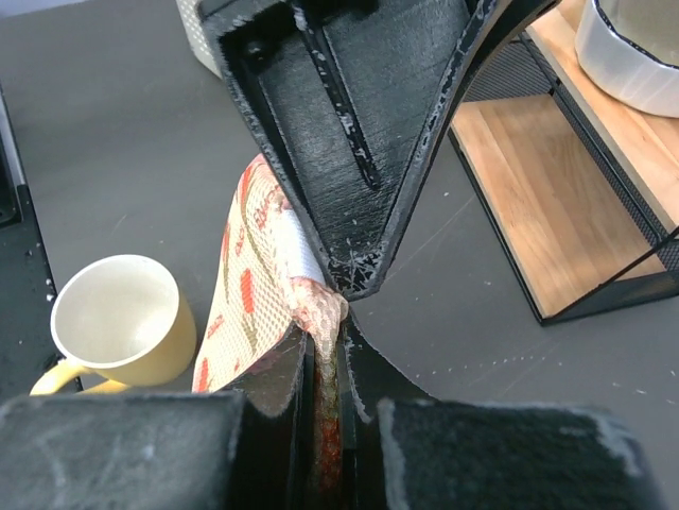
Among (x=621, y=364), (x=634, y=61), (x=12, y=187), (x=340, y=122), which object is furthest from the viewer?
(x=12, y=187)

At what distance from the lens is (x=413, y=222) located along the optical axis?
1.473 feet

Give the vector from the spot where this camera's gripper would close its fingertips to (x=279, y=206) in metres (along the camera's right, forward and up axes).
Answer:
(-0.016, -0.012, 0.037)

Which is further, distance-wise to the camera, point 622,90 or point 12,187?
point 12,187

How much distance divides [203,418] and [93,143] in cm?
53.2

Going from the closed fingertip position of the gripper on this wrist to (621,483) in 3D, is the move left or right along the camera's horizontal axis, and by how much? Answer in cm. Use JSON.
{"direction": "right", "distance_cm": 2.4}

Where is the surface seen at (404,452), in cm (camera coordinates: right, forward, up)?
(0.5, 3.1, -1.5)

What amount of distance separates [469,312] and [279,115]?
33.8 centimetres

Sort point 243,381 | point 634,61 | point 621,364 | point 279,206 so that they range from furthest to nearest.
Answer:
point 621,364
point 634,61
point 279,206
point 243,381

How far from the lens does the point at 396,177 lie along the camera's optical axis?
11.0 cm

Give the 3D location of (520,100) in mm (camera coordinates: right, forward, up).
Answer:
(235, 534, 205)

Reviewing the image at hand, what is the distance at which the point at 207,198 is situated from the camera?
44.5 cm

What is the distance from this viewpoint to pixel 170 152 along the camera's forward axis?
1.543 ft

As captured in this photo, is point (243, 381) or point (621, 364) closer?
point (243, 381)

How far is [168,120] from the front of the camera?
0.493m

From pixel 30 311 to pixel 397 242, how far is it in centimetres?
39.2

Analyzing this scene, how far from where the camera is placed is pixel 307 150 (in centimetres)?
11.2

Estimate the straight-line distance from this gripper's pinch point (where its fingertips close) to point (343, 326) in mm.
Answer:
30

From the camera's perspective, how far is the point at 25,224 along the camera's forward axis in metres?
0.412

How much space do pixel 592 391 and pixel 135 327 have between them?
40.7cm

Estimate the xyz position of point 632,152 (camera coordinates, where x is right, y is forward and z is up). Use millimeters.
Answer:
(205, 286, 74)

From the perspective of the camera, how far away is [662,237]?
264 millimetres

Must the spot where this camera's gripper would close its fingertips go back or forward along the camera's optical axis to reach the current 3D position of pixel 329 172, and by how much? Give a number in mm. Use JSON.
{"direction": "back", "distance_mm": 36}

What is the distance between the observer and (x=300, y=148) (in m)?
0.113

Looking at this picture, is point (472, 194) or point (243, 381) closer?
point (243, 381)

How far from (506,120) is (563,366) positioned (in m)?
0.301

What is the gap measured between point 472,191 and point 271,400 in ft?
1.466
